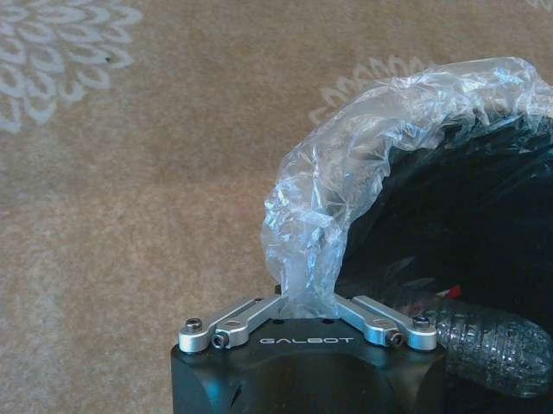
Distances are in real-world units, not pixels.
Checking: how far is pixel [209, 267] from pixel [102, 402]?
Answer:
approximately 19.0 cm
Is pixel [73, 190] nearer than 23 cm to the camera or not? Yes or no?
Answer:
no
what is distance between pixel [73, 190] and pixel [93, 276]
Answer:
approximately 12.3 cm
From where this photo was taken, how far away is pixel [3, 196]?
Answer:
approximately 43.3 cm
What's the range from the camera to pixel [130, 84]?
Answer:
approximately 52.9 cm
